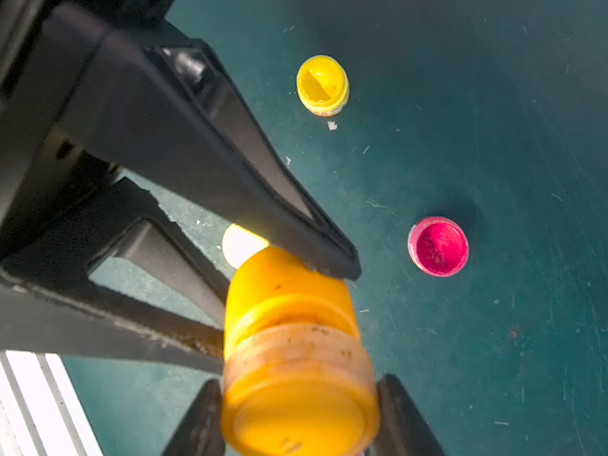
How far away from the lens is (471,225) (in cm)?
27.9

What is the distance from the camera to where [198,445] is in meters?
0.079

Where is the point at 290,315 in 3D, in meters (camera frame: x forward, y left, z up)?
(0.104, 0.003, -0.019)

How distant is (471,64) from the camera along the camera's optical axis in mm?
274

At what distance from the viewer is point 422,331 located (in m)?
0.287

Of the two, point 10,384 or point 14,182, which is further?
point 10,384

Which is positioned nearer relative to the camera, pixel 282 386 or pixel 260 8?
pixel 282 386

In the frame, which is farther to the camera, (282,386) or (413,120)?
(413,120)

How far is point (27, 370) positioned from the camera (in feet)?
1.112

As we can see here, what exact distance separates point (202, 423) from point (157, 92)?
6.1 cm

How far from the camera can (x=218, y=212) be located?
3.88 inches

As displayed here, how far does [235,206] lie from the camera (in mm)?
99

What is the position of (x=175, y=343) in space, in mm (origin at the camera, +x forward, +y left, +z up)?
(116, 34, -28)

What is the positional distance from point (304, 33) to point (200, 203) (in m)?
0.235

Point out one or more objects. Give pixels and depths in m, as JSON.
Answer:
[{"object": "orange paint jar", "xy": [288, 290], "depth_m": 0.111}, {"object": "lid", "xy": [300, 426], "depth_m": 0.095}]

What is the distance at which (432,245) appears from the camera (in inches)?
10.50

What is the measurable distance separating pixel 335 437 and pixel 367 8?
10.54 inches

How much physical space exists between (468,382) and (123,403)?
24.3 centimetres
